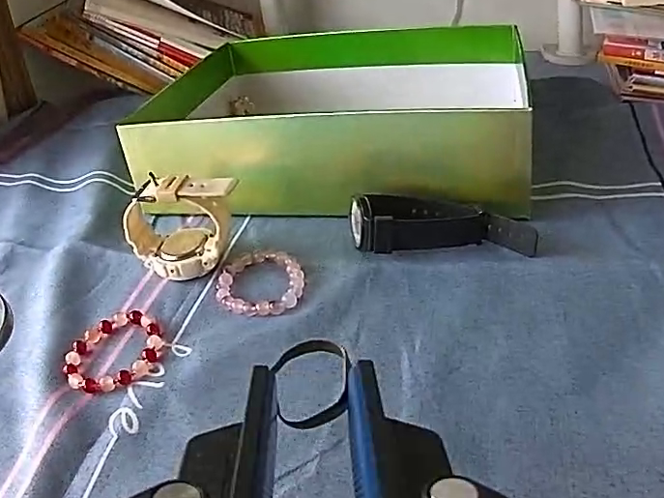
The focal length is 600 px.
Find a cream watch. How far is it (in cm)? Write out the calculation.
Location: (182, 254)
Edges: (174, 280), (180, 177)
Size in the image = √((180 - 174)² + (280 - 177)²) = 103 px
Physical size ≈ 6.2 cm
Distance = focal length · physical size / size in the image = 600 · 6.2 / 103 = 36.1 cm
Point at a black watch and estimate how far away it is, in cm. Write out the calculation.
Location: (386, 224)
Edges: (350, 223), (531, 227)
Size in the image = √((531 - 350)² + (227 - 223)²) = 181 px
Physical size ≈ 10.3 cm
Distance = focal length · physical size / size in the image = 600 · 10.3 / 181 = 34.1 cm
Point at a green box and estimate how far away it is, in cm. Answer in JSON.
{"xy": [343, 115], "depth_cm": 34.4}
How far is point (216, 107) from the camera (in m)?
0.531
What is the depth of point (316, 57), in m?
0.537
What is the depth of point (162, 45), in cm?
63.5
